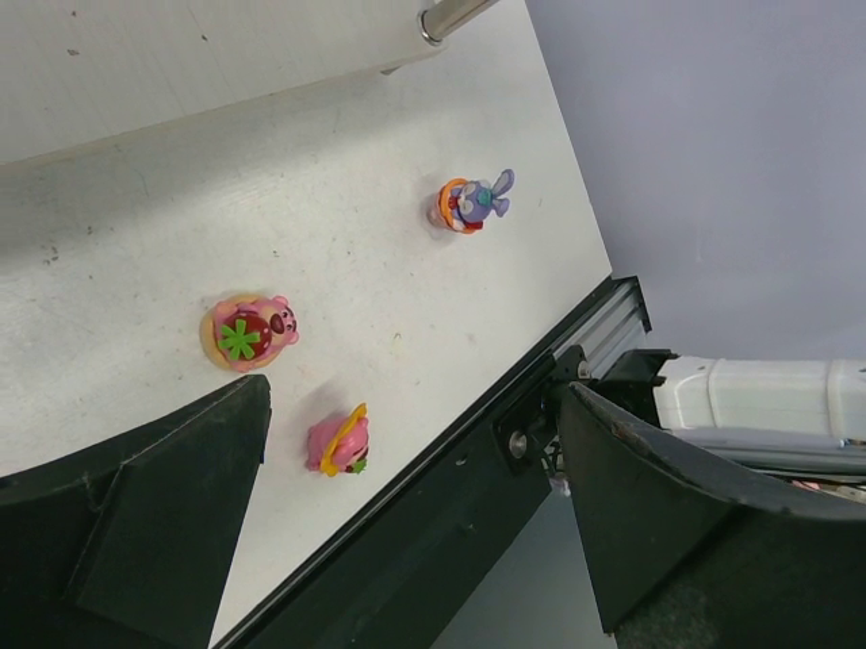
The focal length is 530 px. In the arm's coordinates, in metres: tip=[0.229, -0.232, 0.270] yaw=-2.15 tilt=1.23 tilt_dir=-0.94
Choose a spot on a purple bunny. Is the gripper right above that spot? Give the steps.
Purple bunny: at (476, 199)
Going straight down, the gripper lands at: (140, 410)
Gap right in the image ≈ 0.229 m
Gap up in the image ≈ 0.192 m
Image right, in the arm's axes = (cos(yaw), sin(yaw)) = (cos(-2.15), sin(-2.15)) = (-0.547, -0.837)
Image up, in the arm's axes = (-sin(yaw), cos(yaw)) = (0.837, -0.547)
Move = gap right × image right + gap up × image up = 0.229 × (-0.547, -0.837) + 0.192 × (0.837, -0.547) = (0.035, -0.297) m
Goal = tip + move = (0.229, -0.232) + (0.035, -0.297) = (0.264, -0.529) m
Distance to move = √(0.035² + (-0.297)²) = 0.299 m
Lined up (within 0.02 m)? 0.299 ≥ 0.02, so no
